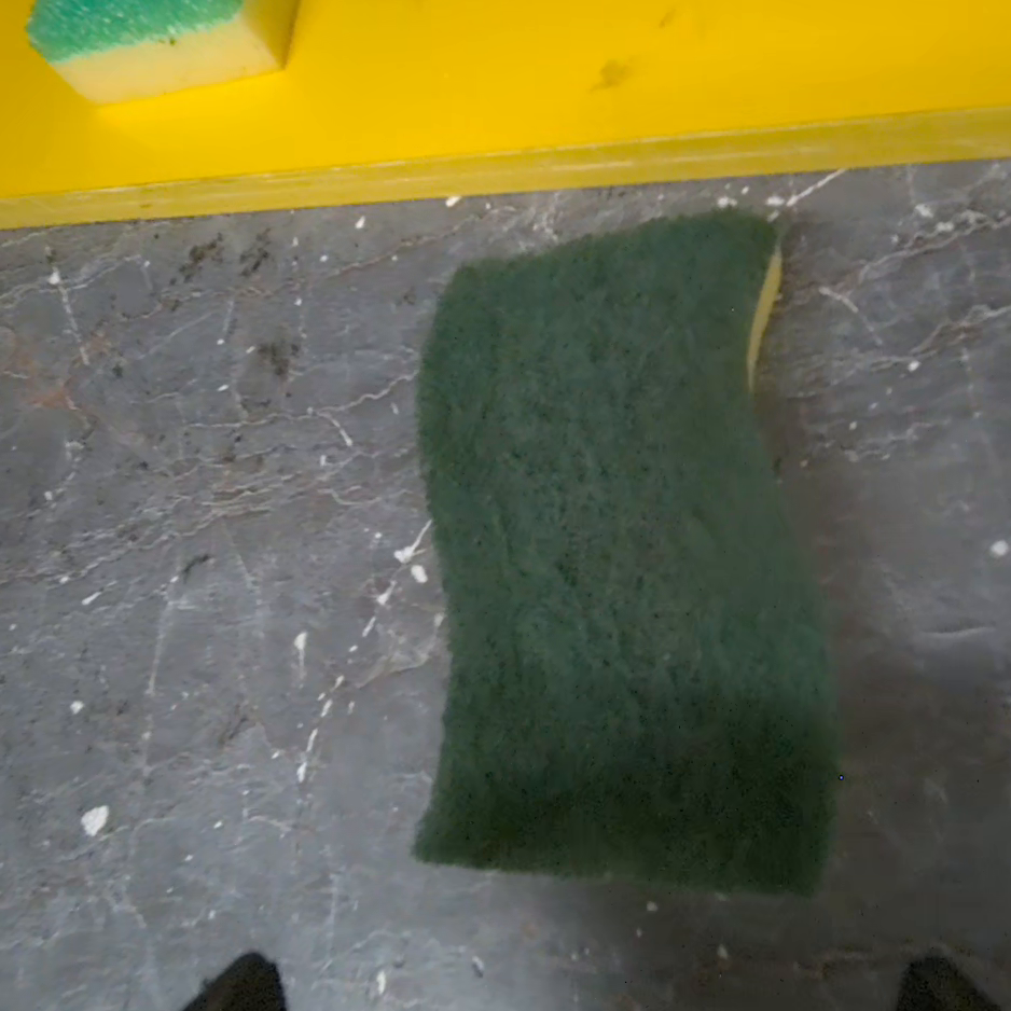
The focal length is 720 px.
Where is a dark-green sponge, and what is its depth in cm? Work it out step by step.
Location: (641, 728)
Edges: (625, 877), (628, 231)
Apparent size = sqrt((628 - 625)**2 + (877 - 231)**2) = 646 px
Actual size ~ 10.8 cm
Distance from the camera = focal length * actual size / apparent size = 720 * 10.8 / 646 = 12.0 cm
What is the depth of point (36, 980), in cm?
16.7
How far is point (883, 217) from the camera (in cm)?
14.8
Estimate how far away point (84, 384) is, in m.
0.21
